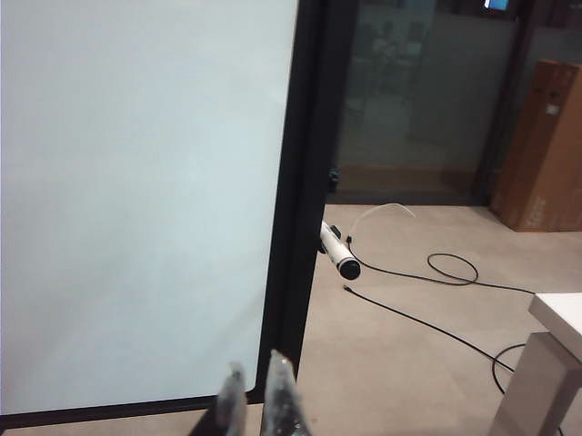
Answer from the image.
Question: Estimate the distance that separates the point at (219, 17) and the point at (476, 189). Measure in feet. Roughly is fine.
Answer: 9 feet

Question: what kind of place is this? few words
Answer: indoor room, looks like an office or lab

Question: Work out how far the cardboard box @ (546, 136) is from the point at (417, 370). Measure in feet. Roughly is fine.
Answer: 6 feet

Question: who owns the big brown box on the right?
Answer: Can't tell who owns it from the photo.

Question: Depth estimate for the spot @ (336, 253), please. Measure in feet. Roughly is fine.
Answer: 1 foot

Question: What's the camera's distance to the point at (447, 73)? Measure in feet. Roughly is fine.
Answer: 8 feet

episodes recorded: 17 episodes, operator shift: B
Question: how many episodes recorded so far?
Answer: 17 episodes

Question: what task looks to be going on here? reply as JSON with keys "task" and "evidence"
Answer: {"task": "unclear", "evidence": "nothing is clearly being held or worked on"}

